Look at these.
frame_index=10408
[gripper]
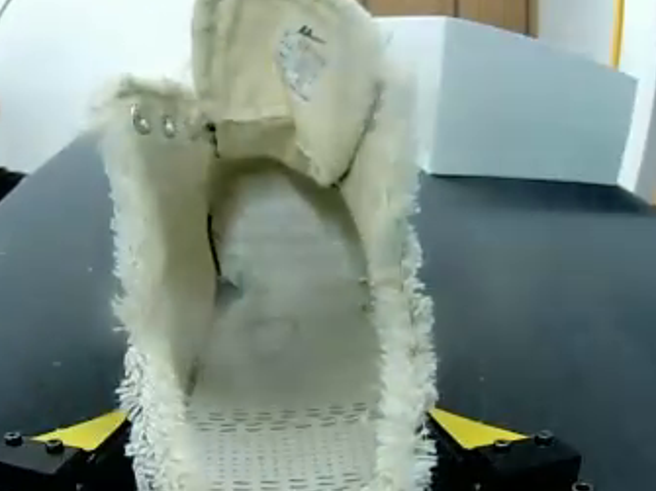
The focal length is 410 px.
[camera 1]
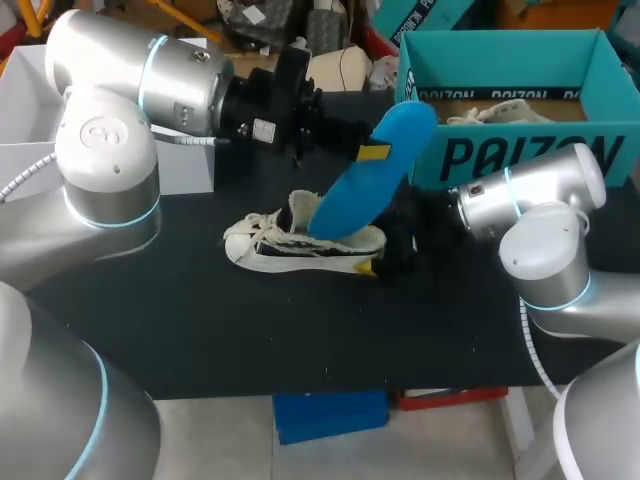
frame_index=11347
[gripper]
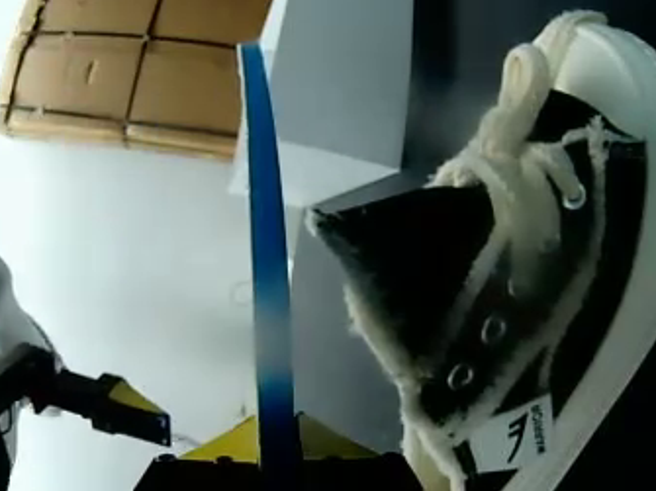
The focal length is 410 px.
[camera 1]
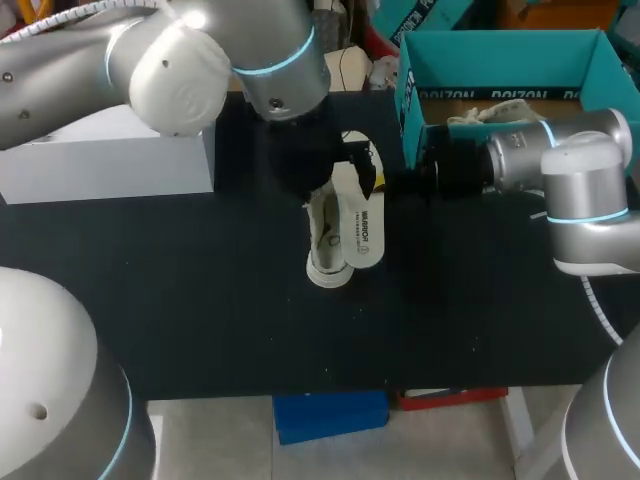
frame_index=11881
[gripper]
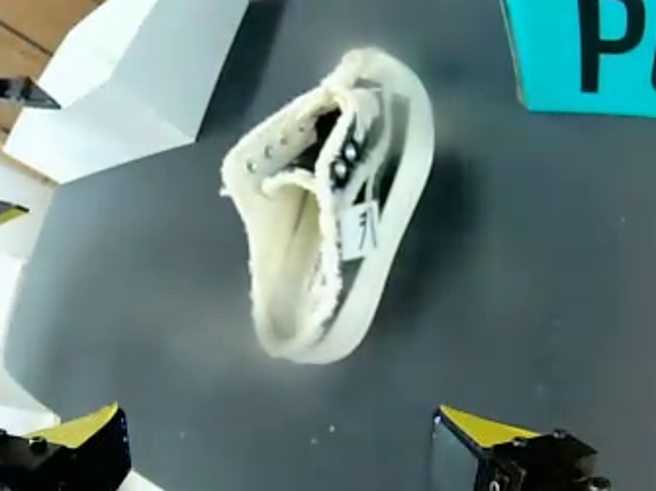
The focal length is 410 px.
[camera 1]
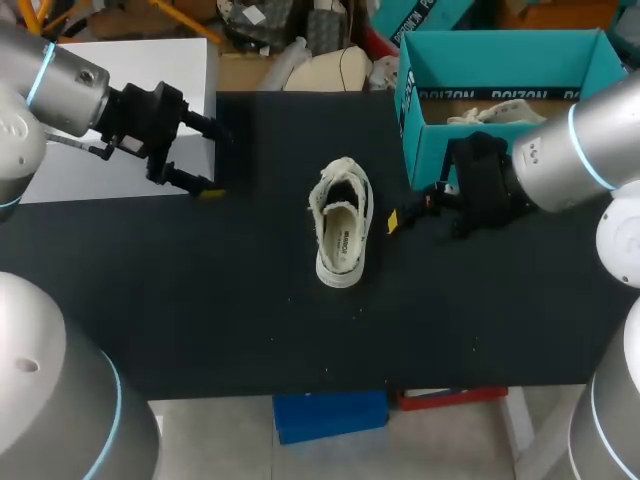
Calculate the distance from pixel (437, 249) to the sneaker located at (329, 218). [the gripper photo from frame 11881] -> 9.3 cm
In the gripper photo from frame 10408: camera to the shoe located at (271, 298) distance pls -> 16.1 cm
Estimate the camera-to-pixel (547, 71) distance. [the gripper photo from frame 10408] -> 33.5 cm
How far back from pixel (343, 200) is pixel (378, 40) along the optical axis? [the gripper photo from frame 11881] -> 15.4 cm
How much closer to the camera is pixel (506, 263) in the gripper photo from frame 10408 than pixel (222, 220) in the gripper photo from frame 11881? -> 17.6 cm
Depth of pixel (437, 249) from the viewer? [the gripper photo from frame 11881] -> 29.3 cm
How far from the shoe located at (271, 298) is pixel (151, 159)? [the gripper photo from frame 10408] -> 7.1 cm
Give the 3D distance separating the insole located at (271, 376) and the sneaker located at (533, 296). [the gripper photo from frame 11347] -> 8.8 cm
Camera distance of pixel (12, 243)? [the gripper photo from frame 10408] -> 21.1 cm
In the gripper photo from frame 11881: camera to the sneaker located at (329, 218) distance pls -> 24.7 cm
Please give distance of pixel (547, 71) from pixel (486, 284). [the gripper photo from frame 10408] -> 26.1 cm
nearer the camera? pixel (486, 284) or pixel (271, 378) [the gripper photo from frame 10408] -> pixel (271, 378)
